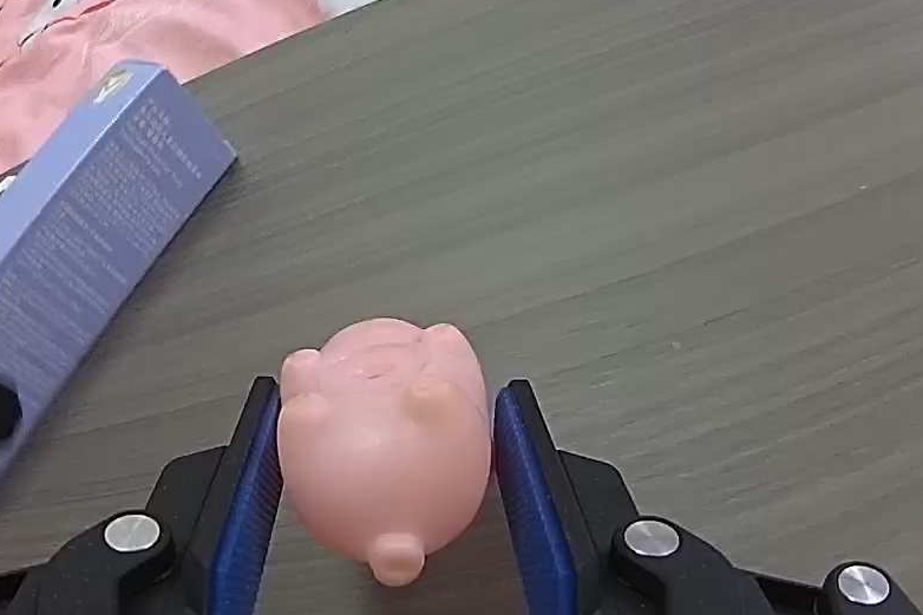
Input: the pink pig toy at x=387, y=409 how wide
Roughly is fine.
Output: 3cm.
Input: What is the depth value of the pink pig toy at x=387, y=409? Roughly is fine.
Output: 9cm.
